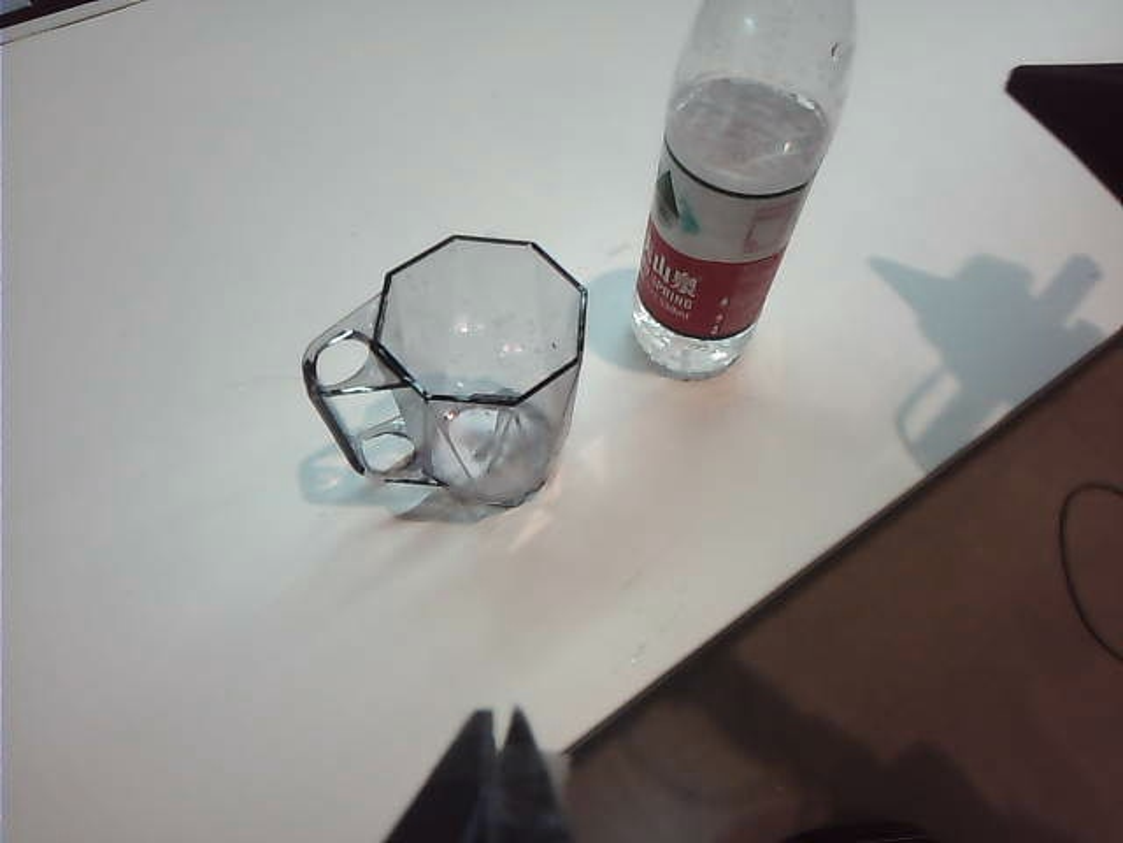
**Question:** Across the image, toward the bottle at 758,92, which way does the mug at 469,338 need to go? Left or right?
**Answer:** right

**Question:** The mug at 469,338 wider than 8.1 in? Return a boolean.
**Answer:** false

**Question:** which way does the mug at 469,338 move in the image to get to the bottle at 758,92, up or down?
**Answer:** up

